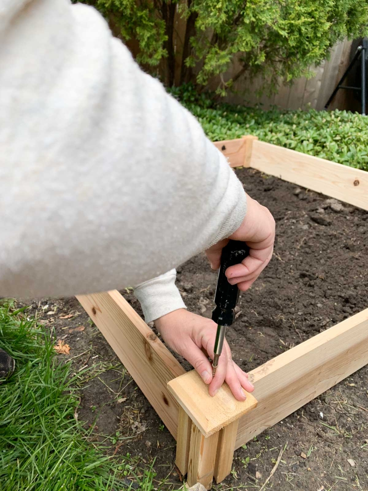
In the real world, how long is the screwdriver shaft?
0.10 m
